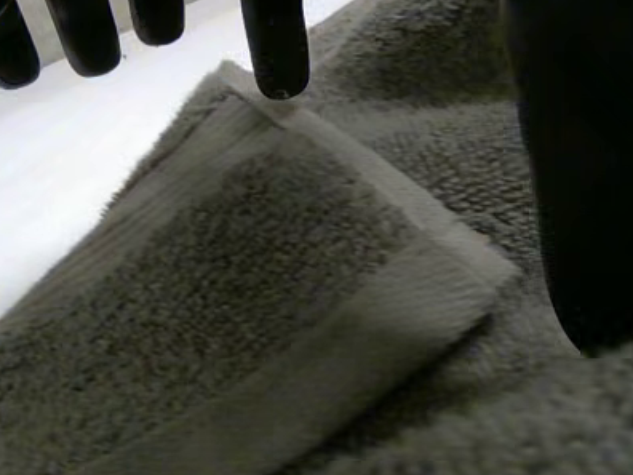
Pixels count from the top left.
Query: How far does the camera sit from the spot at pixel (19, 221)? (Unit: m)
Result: 0.28 metres
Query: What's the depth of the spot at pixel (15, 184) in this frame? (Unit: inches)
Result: 13 inches
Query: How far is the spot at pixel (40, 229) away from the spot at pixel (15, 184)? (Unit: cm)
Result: 8 centimetres
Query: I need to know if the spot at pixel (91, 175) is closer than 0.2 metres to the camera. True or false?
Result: False
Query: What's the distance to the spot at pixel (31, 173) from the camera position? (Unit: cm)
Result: 34 centimetres
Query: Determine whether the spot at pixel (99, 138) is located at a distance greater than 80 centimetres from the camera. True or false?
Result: False
